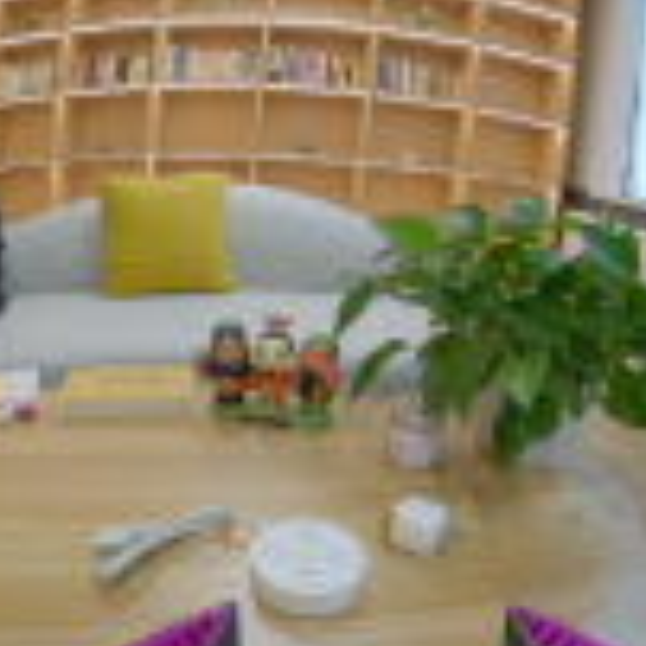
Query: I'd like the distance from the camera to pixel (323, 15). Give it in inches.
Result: 109.6 in
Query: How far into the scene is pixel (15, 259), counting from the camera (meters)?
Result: 1.557 m
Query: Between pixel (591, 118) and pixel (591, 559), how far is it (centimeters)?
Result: 306.1 cm
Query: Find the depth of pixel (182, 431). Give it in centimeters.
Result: 71.7 cm
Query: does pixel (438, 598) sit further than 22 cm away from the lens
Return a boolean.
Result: True
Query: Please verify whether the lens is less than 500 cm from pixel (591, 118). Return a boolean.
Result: True
